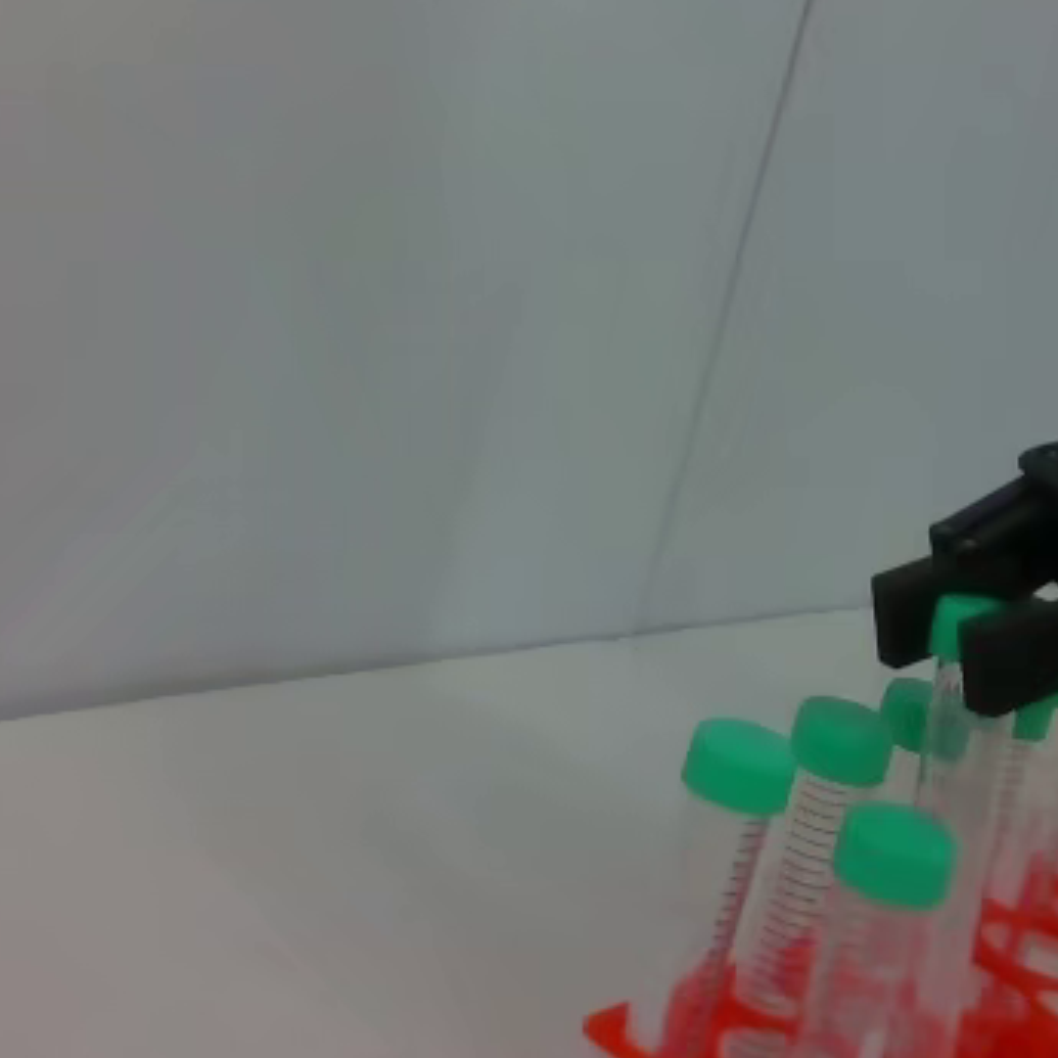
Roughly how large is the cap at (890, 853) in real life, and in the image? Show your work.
Actual size ≈ 1.9 cm
Opposite edges: (841, 840), (948, 870)
Size in the image = √((948 − 841)² + (870 − 840)²) = 111 px
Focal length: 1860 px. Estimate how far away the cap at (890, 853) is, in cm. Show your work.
Distance from the camera = focal length × actual size / size in the image = 1860 × 1.9 / 111 = 31.8 cm
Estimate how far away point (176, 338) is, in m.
0.555
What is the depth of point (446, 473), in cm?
65.4
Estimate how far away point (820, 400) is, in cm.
79.7
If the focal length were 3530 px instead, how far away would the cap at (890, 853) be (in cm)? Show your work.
Distance from the camera = focal length × actual size / size in the image = 3530 × 1.9 / 111 = 60.4 cm
